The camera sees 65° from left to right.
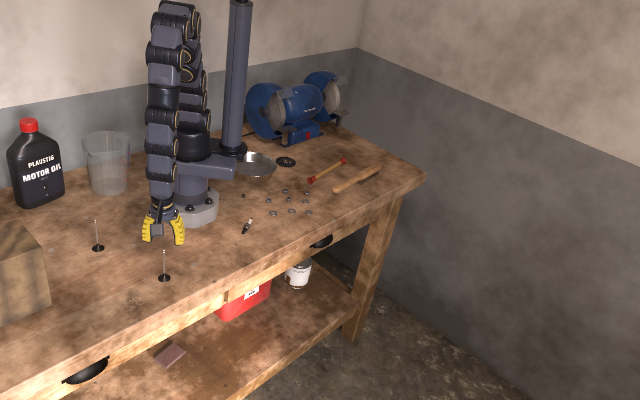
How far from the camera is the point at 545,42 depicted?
1651 mm

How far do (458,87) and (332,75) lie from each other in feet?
1.607

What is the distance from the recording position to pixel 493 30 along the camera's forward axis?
69.02 inches

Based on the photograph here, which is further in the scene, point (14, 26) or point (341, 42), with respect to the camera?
point (341, 42)

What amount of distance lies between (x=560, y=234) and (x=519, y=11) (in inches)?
31.40

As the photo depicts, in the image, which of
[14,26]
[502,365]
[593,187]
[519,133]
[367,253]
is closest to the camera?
[14,26]

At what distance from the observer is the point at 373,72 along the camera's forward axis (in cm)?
215.2

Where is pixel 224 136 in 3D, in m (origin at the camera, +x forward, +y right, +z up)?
(1.277, -0.244, 0.162)

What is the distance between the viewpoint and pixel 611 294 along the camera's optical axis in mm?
1764

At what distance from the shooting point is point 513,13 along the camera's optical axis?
1.691 meters

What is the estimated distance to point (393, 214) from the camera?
1.862 m

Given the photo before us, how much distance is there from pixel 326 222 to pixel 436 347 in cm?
116.4

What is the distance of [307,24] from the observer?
1.877 metres

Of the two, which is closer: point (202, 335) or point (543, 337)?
point (202, 335)

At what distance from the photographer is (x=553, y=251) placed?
1858 millimetres

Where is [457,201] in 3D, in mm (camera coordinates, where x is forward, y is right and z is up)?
(2071, 569, -6)

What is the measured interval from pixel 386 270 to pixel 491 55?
113.8cm

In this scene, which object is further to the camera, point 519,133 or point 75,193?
point 519,133

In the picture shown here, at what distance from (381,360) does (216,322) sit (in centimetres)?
75.4

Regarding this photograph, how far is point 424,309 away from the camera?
238.2cm

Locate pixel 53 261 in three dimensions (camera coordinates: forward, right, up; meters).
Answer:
(1.135, -0.604, -0.139)

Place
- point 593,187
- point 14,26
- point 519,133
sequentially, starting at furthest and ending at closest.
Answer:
1. point 519,133
2. point 593,187
3. point 14,26

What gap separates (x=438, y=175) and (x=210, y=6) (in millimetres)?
1117
